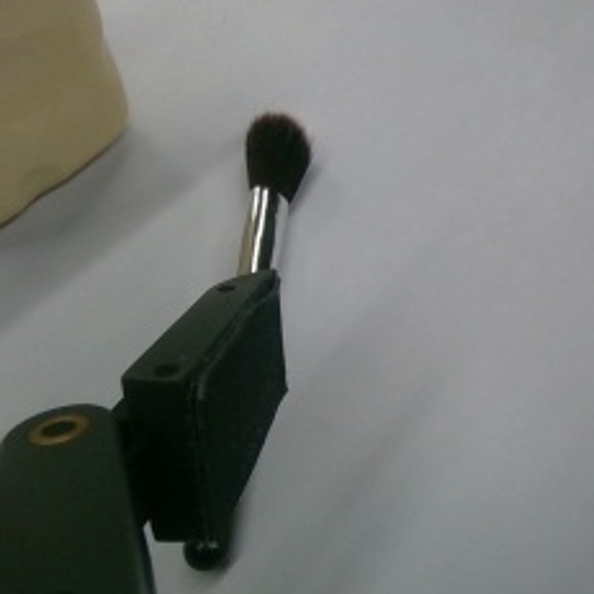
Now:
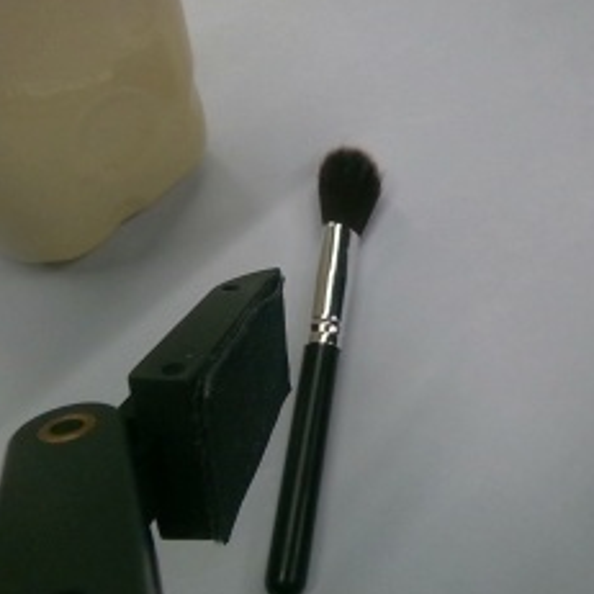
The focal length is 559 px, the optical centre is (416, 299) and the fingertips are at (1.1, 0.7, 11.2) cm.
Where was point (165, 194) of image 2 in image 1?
[86, 166]
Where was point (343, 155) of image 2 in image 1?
[268, 120]
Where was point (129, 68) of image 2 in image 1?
[34, 29]
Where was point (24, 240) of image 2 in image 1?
out of view
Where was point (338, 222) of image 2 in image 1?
[264, 187]
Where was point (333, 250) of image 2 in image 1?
[259, 214]
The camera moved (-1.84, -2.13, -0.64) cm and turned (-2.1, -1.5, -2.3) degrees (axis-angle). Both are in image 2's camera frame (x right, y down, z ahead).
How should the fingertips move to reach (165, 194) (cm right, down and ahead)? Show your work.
Same point in image 1: (86, 166)
Lens distortion: small
Corrected for the turn = (86, 166) rotated by (2.1, 1.5, 2.3) degrees = (108, 133)
Shift in y = 133 - 194 = -61 px
Pixels from centre = 133 - 299 = -166 px
Depth = (focal length * move down - pixels from centre * move ahead) / shift = (559 * (-2.13) - (-166) * (-0.64)) / (-61) = (-1190.67 - 106.24) / (-61) = -1296.91 / (-61) = 21.3 cm
Right of the camera = (x - centre x) * depth / focal length = (165 - 416) * 21.3 / 559 = -9.6 cm
Down from the camera = (y - centre y) * depth / focal length = (194 - 299) * 21.3 / 559 = -4.0 cm
Offset = (right, down, depth) - fingertips = (-9.6, -4.0, 21.3) - (1.1, 0.7, 11.2) = (-10.7, -4.7, 10.1) cm
Between the fingers? no
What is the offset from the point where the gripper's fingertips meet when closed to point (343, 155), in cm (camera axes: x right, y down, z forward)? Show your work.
Same point in image 1: (268, 120)
Lens distortion: small
Corrected for the turn = (268, 120) rotated by (2.1, 1.5, 2.3) degrees = (290, 93)
Shift in y = 93 - 155 = -62 px
Pixels from centre = 93 - 299 = -206 px
Depth = (focal length * move down - pixels from centre * move ahead) / shift = (559 * (-2.13) - (-206) * (-0.64)) / (-62) = (-1190.67 - 131.84) / (-62) = -1322.51 / (-62) = 21.3 cm
Right of the camera = (x - centre x) * depth / focal length = (343 - 416) * 21.3 / 559 = -2.8 cm
Down from the camera = (y - centre y) * depth / focal length = (155 - 299) * 21.3 / 559 = -5.5 cm
Offset = (right, down, depth) - fingertips = (-2.8, -5.5, 21.3) - (1.1, 0.7, 11.2) = (-3.9, -6.2, 10.1) cm
Between the fingers? no
